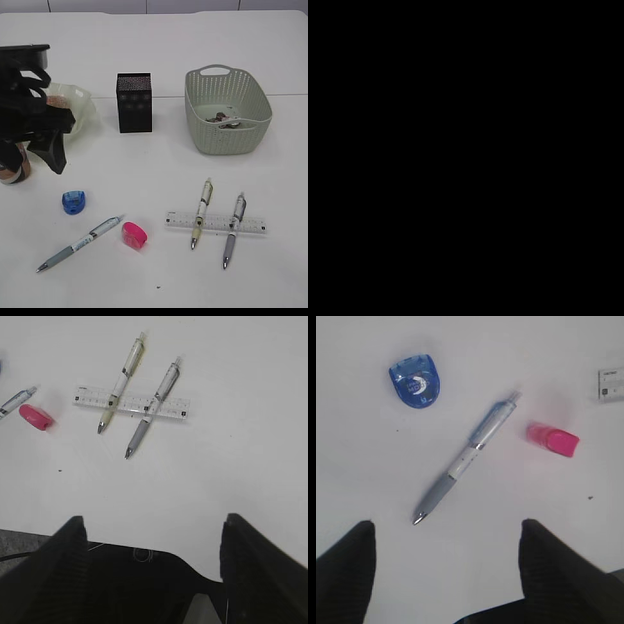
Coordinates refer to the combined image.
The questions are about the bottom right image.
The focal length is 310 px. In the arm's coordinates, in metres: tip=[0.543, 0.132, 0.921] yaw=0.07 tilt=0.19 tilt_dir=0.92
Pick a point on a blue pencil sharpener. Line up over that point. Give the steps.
Blue pencil sharpener: at (416, 380)
Spot straight below the gripper: (422, 453)
Offset right in the image ≈ -0.006 m
Offset up in the image ≈ 0.063 m
Image right, in the arm's axes = (cos(yaw), sin(yaw)) = (cos(0.07), sin(0.07)) = (0.998, 0.070)
Image up, in the arm's axes = (-sin(yaw), cos(yaw)) = (-0.070, 0.998)
Move = offset right · image right + offset up · image up = -0.006 · (0.998, 0.070) + 0.063 · (-0.070, 0.998) = (-0.010, 0.062) m
New position = tip + move = (0.543, 0.132) + (-0.010, 0.062) = (0.533, 0.194) m
Distance to move = √((-0.010)² + 0.062²) = 0.063 m
Already lined up (within 0.02 m)? 0.063 ≥ 0.02, so no
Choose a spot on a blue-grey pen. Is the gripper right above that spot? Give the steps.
Blue-grey pen: at (464, 457)
Spot straight below the gripper: (422, 453)
Offset right in the image ≈ 0.036 m
Offset up in the image ≈ -0.003 m
Image right, in the arm's axes = (cos(yaw), sin(yaw)) = (cos(0.07), sin(0.07)) = (0.998, 0.070)
Image up, in the arm's axes = (-sin(yaw), cos(yaw)) = (-0.070, 0.998)
Move = offset right · image right + offset up · image up = 0.036 · (0.998, 0.070) + (-0.003) · (-0.070, 0.998) = (0.036, 0.000) m
New position = tip + move = (0.543, 0.132) + (0.036, 0.000) = (0.579, 0.132) m
Distance to move = √(0.036² + 0.000²) = 0.036 m
Lined up (within 0.02 m)? 0.036 ≥ 0.02, so no
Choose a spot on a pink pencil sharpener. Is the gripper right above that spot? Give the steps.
Pink pencil sharpener: at (553, 440)
Spot straight below the gripper: (422, 453)
Offset right in the image ≈ 0.104 m
Offset up in the image ≈ 0.016 m
Image right, in the arm's axes = (cos(yaw), sin(yaw)) = (cos(0.07), sin(0.07)) = (0.998, 0.070)
Image up, in the arm's axes = (-sin(yaw), cos(yaw)) = (-0.070, 0.998)
Move = offset right · image right + offset up · image up = 0.104 · (0.998, 0.070) + 0.016 · (-0.070, 0.998) = (0.103, 0.023) m
New position = tip + move = (0.543, 0.132) + (0.103, 0.023) = (0.646, 0.155) m
Distance to move = √(0.103² + 0.023²) = 0.106 m
Lined up (within 0.02 m)? 0.106 ≥ 0.02, so no
